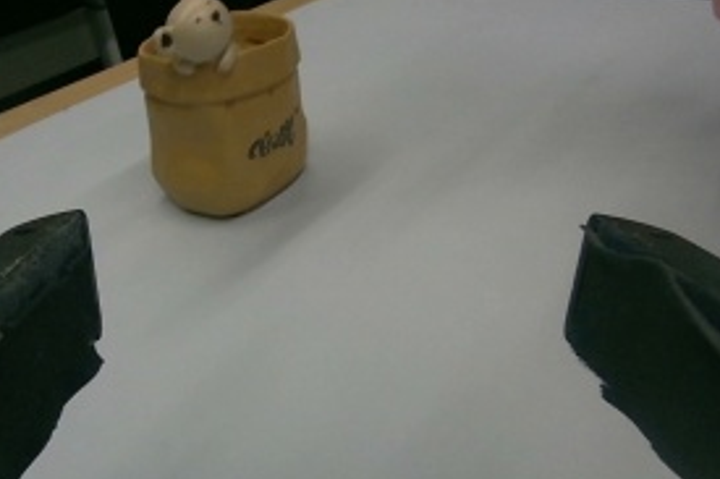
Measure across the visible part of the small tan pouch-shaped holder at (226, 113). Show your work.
Actual span ≈ 7.4 cm
Edge pixels: (149, 125), (299, 104)
Span in the image = √((299 − 149)² + (125 − 104)²) = 151 px
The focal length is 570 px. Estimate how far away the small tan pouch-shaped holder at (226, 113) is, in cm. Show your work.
Depth = focal length × actual span / span in the image = 570 × 7.4 / 151 = 27.9 cm
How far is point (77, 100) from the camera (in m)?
0.481
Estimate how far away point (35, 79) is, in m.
1.695
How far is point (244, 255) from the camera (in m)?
0.263
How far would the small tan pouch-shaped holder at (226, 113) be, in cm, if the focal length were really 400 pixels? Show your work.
Depth = focal length × actual span / span in the image = 400 × 7.4 / 151 = 19.6 cm
